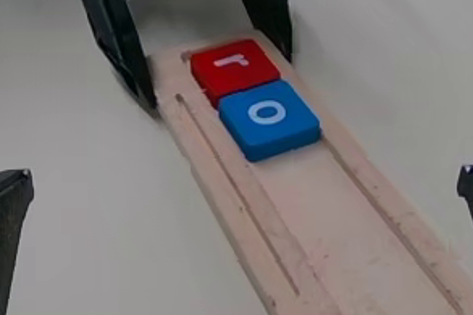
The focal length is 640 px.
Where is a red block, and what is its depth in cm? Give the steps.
Location: (234, 67)
Endpoints: (199, 82), (263, 55)
Size in pixels = √((263 − 199)² + (82 − 55)²) = 69 px
Actual size ≈ 3.1 cm
Distance = focal length × actual size / size in pixels = 640 × 3.1 / 69 = 28.8 cm
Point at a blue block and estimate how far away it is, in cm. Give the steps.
Location: (267, 118)
Endpoints: (232, 132), (307, 107)
Size in pixels = √((307 − 232)² + (132 − 107)²) = 79 px
Actual size ≈ 3.2 cm
Distance = focal length × actual size / size in pixels = 640 × 3.2 / 79 = 25.9 cm
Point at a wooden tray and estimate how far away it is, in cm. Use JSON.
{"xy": [364, 293], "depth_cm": 19.9}
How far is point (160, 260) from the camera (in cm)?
22.2
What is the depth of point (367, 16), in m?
0.297
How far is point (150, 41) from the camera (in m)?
0.306
